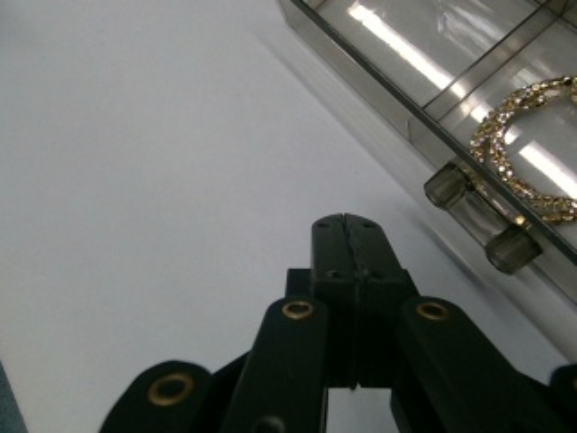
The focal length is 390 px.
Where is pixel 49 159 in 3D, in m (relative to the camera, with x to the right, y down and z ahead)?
(-0.112, -0.027, 0.187)

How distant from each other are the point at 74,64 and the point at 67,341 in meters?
0.133

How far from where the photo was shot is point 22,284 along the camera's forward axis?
173 millimetres

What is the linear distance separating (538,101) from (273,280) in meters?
0.106

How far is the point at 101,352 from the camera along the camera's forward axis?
152 mm

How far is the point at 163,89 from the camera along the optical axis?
17.6 cm

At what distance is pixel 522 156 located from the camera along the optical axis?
0.402 feet

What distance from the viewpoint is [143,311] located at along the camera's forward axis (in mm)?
151

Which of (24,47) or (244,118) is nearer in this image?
(244,118)

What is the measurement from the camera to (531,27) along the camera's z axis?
131mm

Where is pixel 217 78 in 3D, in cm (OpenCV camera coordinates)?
(-3.0, -5.9, 16.8)

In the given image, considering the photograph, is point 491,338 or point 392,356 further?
point 491,338

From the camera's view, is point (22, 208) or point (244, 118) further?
point (22, 208)

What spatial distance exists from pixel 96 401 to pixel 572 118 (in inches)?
7.60

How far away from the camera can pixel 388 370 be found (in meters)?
0.071

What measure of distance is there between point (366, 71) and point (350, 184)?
0.143 feet

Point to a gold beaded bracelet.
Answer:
[567,150]

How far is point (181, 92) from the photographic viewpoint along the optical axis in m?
0.172
